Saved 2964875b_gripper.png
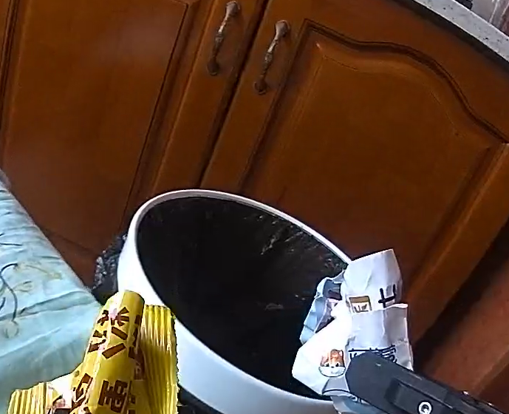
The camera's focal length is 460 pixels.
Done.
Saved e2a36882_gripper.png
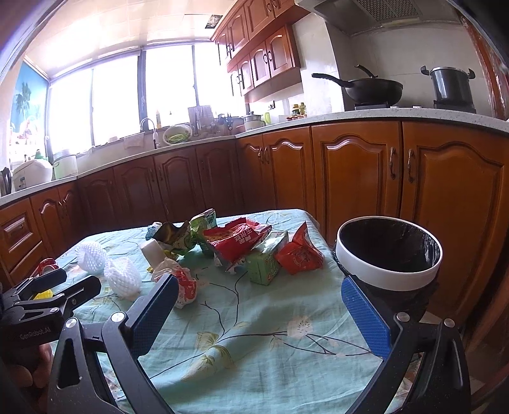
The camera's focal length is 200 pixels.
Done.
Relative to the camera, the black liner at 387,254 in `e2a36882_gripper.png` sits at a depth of 14.0 inches.
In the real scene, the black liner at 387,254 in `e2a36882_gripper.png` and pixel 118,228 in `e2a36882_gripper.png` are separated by 67.4 inches, point to point.
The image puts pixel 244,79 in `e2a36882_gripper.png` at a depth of 65.3 inches.
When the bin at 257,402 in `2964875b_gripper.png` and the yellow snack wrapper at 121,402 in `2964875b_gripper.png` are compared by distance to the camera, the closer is the yellow snack wrapper.
